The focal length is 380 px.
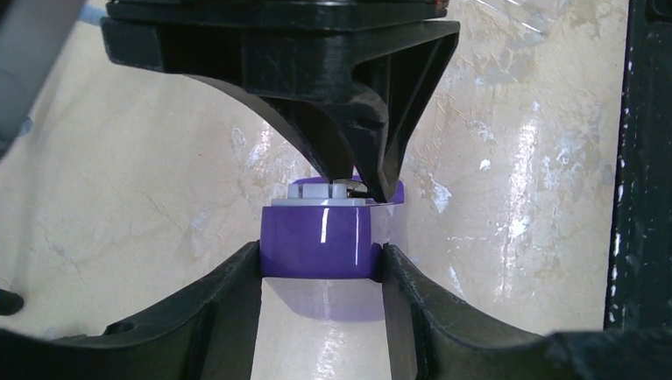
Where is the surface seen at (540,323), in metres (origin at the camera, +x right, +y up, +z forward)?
(0.163, -0.107, 0.295)

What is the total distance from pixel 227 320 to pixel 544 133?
31.9 centimetres

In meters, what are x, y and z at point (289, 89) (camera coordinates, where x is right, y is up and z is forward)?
(-0.009, 0.019, 0.070)

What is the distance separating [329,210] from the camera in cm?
12.7

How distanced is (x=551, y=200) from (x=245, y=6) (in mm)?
318

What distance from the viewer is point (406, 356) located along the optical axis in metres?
0.089

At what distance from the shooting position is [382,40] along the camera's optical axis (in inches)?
3.09

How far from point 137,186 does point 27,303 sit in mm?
141

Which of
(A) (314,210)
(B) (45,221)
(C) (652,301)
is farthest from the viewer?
(B) (45,221)

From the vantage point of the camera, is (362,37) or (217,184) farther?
(217,184)

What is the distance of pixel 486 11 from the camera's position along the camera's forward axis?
347 mm

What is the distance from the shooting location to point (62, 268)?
1.116ft

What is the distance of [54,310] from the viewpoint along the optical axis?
1.096 ft

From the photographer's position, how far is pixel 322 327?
0.311 metres

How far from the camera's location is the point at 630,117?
0.315 metres

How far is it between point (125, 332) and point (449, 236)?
0.280 metres

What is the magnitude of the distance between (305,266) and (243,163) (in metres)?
0.236

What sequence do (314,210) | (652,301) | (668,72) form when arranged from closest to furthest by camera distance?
(314,210)
(652,301)
(668,72)

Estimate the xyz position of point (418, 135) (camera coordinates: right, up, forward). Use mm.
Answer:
(73, 49, 333)

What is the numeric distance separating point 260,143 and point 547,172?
252mm

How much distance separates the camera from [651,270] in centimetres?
29.1

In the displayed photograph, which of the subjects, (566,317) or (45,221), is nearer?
(566,317)
